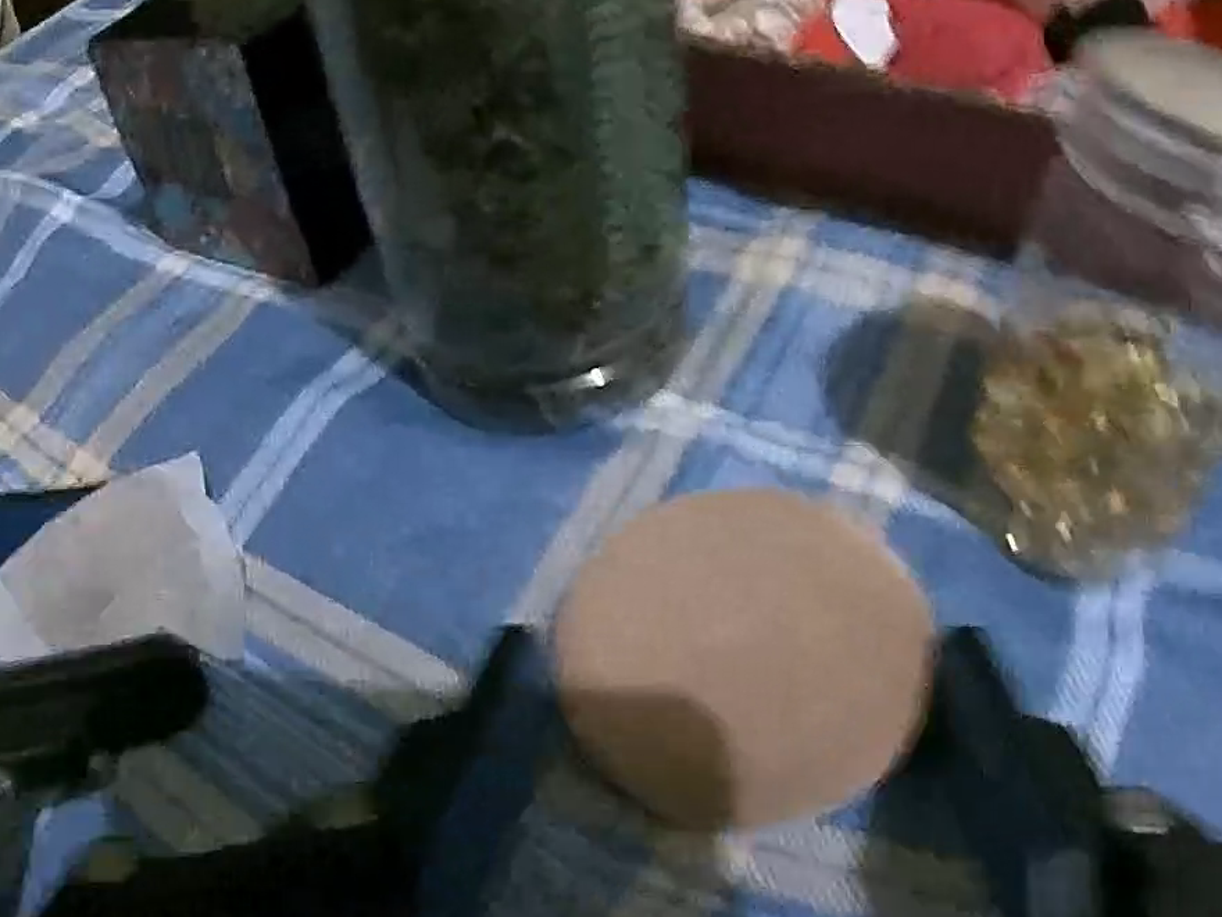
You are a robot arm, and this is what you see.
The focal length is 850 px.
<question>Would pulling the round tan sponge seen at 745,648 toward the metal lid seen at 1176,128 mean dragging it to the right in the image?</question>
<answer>Yes.</answer>
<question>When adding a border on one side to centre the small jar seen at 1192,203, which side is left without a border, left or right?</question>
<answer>Left.</answer>
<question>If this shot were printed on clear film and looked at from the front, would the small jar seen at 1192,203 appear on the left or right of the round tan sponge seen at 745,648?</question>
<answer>Right.</answer>
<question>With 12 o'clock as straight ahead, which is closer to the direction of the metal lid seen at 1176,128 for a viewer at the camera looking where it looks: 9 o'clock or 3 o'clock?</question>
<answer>3 o'clock.</answer>
